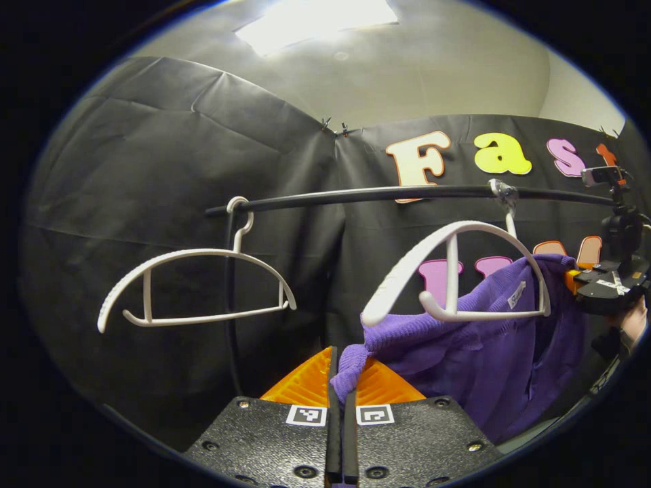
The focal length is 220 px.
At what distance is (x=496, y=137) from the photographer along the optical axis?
57.3cm

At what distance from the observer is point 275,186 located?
2.043 ft

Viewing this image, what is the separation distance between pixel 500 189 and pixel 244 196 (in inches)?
21.24

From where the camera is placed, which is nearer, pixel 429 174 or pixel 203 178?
pixel 203 178

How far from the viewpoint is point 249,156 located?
0.56 metres

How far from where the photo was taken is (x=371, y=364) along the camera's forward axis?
0.11m

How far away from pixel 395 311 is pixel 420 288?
11.8cm

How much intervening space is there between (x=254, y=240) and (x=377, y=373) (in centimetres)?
47.3

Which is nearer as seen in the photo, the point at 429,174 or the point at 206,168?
the point at 206,168

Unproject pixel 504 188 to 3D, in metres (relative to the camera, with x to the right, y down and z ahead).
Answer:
(0.214, -0.078, 0.188)

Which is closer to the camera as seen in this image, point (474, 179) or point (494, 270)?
point (494, 270)

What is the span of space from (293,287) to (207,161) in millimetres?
444

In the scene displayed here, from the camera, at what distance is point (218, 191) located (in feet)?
1.50

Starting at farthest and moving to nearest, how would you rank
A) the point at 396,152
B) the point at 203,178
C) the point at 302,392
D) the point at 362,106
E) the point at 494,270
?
1. the point at 362,106
2. the point at 396,152
3. the point at 494,270
4. the point at 203,178
5. the point at 302,392

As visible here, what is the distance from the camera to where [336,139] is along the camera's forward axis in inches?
40.29

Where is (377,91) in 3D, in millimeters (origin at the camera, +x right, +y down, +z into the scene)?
(295, -1078, 991)

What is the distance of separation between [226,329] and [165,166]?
0.40 metres

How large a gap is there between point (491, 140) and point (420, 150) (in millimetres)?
324

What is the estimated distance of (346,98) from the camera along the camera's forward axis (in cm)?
106.3

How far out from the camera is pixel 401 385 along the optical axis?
81 mm

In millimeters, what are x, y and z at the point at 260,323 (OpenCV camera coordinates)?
(-161, 217, 476)

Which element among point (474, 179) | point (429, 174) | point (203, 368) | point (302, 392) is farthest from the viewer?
point (429, 174)

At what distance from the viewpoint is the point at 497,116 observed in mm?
579
